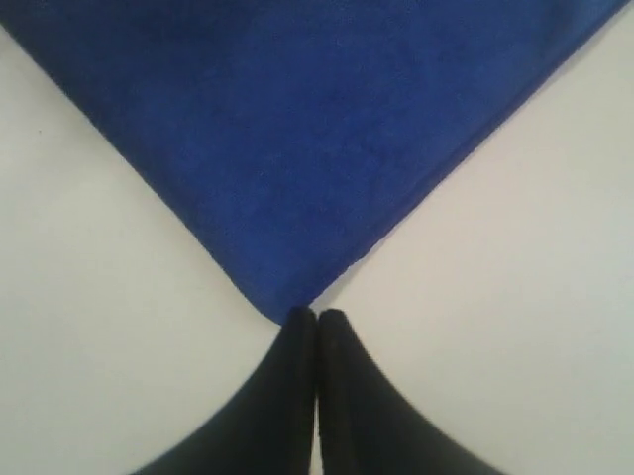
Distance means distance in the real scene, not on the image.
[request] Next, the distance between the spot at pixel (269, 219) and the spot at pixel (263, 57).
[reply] approx 8.2 centimetres
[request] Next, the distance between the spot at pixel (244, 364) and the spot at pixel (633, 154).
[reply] approx 25.0 centimetres
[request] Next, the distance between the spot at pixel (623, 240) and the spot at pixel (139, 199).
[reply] approx 26.2 centimetres
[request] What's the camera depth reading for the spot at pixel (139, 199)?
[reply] About 23.1 centimetres.
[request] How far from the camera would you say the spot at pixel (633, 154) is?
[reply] About 28.8 centimetres.
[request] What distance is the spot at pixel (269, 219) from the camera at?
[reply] It's 23.4 centimetres away.
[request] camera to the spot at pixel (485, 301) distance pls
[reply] 25.8 centimetres.
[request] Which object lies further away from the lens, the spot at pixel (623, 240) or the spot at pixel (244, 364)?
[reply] The spot at pixel (623, 240) is further away.
